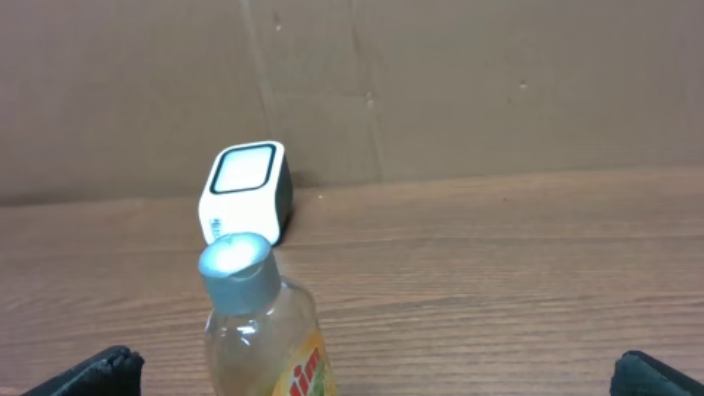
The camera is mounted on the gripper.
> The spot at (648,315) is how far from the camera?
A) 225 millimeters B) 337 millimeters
B) 337 millimeters
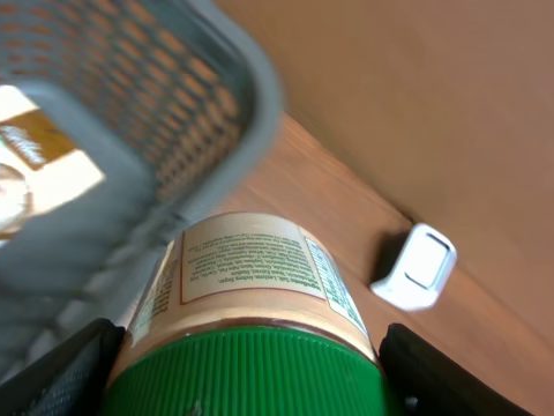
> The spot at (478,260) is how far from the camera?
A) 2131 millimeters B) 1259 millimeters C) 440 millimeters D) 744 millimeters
D) 744 millimeters
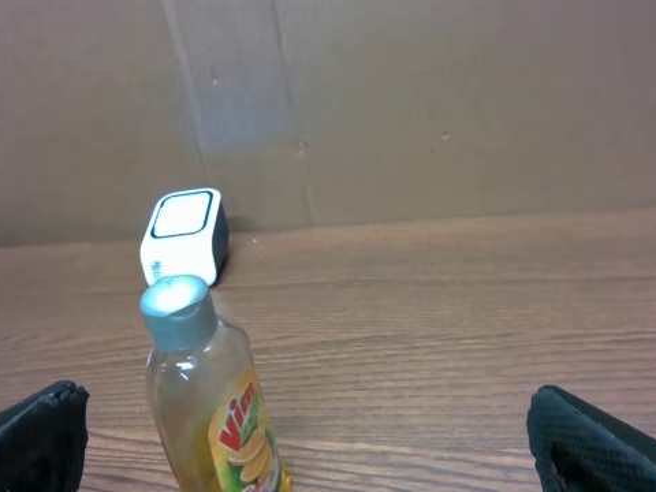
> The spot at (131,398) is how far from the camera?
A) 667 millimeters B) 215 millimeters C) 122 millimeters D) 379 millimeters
D) 379 millimeters
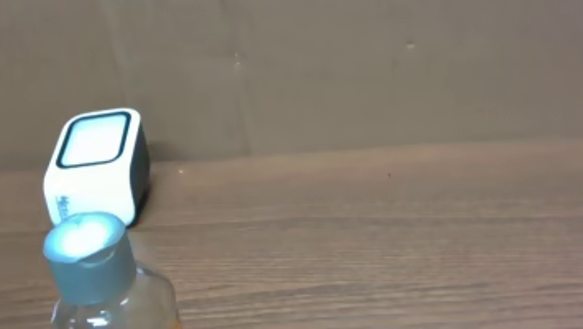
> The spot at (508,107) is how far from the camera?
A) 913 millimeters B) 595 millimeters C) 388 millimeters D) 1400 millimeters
B) 595 millimeters
